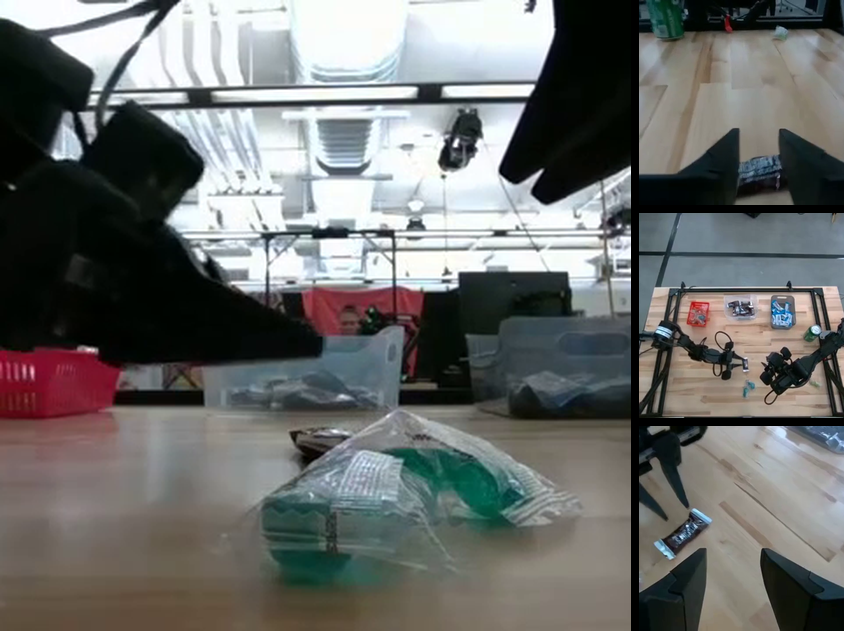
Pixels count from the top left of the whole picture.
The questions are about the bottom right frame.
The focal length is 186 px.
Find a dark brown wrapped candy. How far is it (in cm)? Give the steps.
Position in the image: (682, 532)
Edge pixels: (662, 552), (702, 513)
Span in pixels = √((702 - 662)² + (552 - 513)²) = 56 px
Real span ≈ 7.3 cm
Distance = focal length × real span / span in pixels = 186 × 7.3 / 56 = 24.2 cm
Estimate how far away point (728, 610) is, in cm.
20.5
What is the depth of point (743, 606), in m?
0.206
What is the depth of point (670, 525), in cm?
25.5
